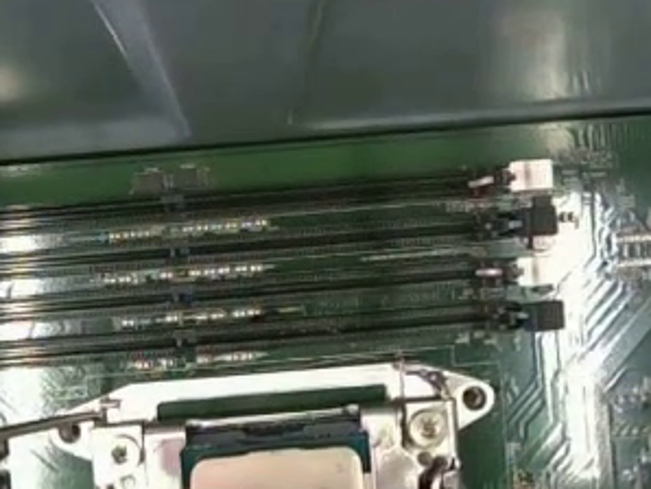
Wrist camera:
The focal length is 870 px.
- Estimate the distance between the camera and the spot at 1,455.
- About 19.5 centimetres
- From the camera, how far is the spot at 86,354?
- About 19.8 centimetres
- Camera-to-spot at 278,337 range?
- About 20.1 centimetres
